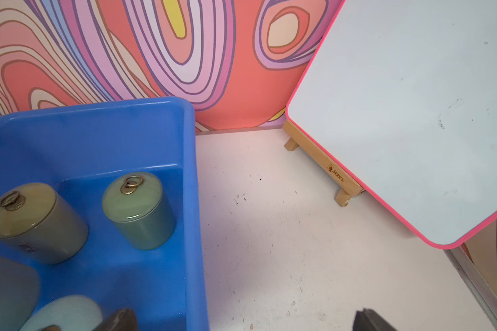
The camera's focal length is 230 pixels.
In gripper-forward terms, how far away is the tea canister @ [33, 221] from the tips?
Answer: 0.174 metres
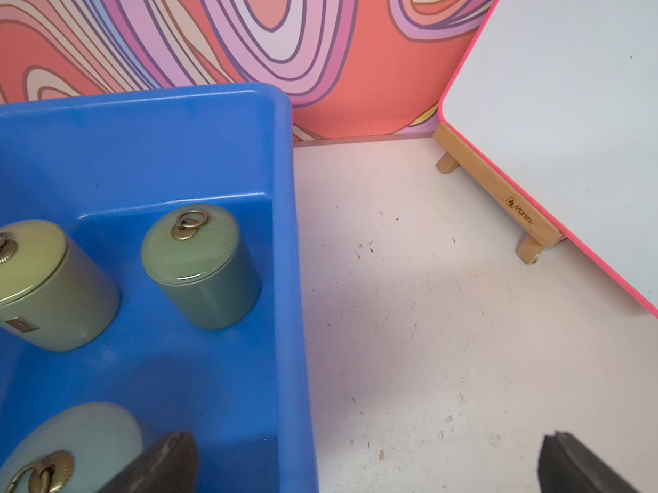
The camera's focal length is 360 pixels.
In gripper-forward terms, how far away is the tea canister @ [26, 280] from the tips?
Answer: 0.172 metres
